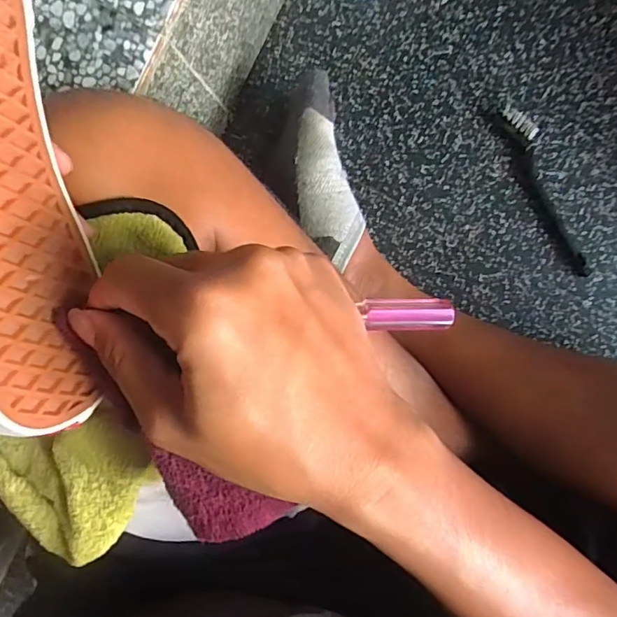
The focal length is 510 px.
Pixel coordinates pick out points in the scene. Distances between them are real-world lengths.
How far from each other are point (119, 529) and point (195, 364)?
17.5 centimetres

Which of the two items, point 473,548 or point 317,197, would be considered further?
point 317,197

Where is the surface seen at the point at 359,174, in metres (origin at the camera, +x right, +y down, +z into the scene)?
(0.050, -0.131, 0.504)

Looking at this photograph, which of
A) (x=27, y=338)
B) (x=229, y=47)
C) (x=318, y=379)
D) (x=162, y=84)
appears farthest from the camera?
(x=229, y=47)

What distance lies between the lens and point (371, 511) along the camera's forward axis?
0.191m

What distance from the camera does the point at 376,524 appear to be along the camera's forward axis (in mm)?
192

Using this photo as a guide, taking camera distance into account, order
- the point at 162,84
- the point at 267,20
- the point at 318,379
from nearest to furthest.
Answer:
the point at 318,379, the point at 162,84, the point at 267,20

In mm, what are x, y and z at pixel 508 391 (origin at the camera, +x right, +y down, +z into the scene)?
(165, 69, 426)

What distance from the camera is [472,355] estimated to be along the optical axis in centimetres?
43.2

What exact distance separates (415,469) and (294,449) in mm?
52

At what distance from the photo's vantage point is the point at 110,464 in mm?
284

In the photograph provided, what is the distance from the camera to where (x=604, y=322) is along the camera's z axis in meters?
0.497

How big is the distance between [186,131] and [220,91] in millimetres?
197

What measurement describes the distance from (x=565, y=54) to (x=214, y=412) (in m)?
0.492

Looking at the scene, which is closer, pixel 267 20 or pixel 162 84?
pixel 162 84

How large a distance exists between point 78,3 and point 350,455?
0.337 metres

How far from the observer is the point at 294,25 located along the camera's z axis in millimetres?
494

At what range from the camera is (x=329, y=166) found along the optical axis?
1.428ft

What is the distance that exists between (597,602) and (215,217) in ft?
0.879

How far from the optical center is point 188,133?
0.958 ft

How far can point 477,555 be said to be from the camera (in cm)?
20.7

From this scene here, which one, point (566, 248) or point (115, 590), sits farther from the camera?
point (566, 248)

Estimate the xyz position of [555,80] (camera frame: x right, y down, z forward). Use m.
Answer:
(0.232, -0.214, 0.483)
